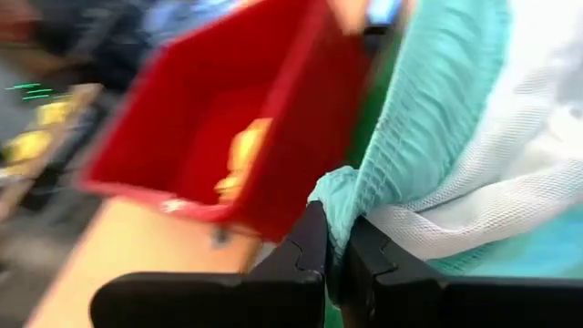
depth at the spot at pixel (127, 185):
70.2cm
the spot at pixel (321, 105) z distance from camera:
46.6cm
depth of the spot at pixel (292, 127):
40.5cm
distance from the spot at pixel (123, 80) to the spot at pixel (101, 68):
21.4cm
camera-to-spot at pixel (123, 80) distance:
303.6cm
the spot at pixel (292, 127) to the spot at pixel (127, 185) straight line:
50.5cm
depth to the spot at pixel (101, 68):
288.0cm
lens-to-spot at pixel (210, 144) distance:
79.8cm
